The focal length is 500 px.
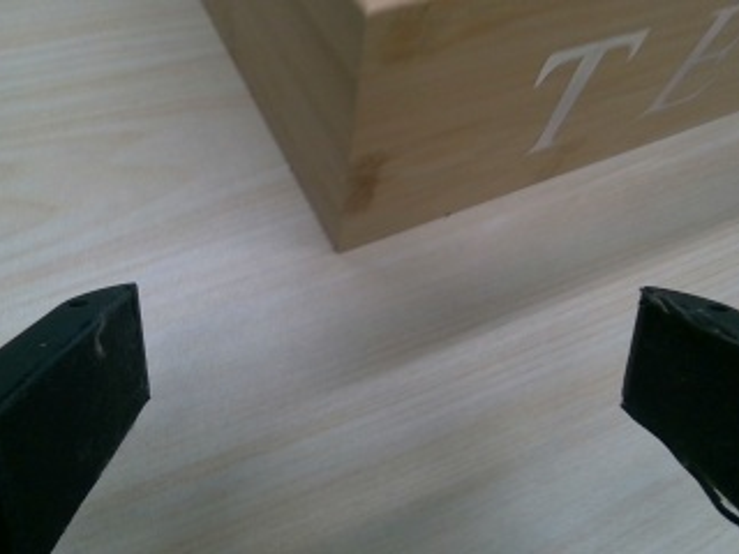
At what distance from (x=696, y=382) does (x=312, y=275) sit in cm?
8.8

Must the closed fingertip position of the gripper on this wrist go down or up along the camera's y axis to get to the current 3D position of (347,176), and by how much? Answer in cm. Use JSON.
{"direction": "up", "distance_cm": 3.0}

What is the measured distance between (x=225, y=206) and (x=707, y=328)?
118mm

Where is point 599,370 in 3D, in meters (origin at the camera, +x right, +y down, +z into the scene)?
(0.059, 0.024, 0.132)

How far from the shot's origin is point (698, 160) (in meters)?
0.177

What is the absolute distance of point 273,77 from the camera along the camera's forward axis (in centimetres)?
13.6

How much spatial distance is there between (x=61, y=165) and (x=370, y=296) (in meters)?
0.101

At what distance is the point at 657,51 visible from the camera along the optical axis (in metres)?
0.130

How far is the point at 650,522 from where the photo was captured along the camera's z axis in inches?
4.51

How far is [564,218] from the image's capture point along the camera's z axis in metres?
0.157

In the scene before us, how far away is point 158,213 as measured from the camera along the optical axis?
0.460 feet

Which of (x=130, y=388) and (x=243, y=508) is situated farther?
(x=243, y=508)

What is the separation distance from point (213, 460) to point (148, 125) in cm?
10.7

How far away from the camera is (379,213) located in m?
0.132

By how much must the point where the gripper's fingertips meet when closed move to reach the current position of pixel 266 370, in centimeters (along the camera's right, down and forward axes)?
(-2.8, 1.5, 0.7)

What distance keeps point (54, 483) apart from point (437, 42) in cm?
9.2

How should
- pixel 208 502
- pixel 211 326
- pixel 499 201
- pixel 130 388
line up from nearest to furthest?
pixel 130 388 → pixel 208 502 → pixel 211 326 → pixel 499 201

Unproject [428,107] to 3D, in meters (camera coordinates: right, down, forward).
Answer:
(0.012, -0.035, 0.105)

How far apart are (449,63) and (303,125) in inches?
1.72

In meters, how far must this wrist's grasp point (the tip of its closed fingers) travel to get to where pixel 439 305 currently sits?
0.027

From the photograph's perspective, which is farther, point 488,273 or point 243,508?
point 488,273

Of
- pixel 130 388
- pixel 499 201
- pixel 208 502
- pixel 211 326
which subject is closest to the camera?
pixel 130 388

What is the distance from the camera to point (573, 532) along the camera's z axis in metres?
0.111

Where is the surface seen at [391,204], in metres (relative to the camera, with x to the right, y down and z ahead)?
(0.005, -0.019, 0.131)

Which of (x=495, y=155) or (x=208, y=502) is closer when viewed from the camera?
(x=208, y=502)

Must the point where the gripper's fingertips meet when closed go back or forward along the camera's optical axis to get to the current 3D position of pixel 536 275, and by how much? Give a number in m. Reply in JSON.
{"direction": "forward", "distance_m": 0.031}

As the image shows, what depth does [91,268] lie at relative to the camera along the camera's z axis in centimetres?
12.9
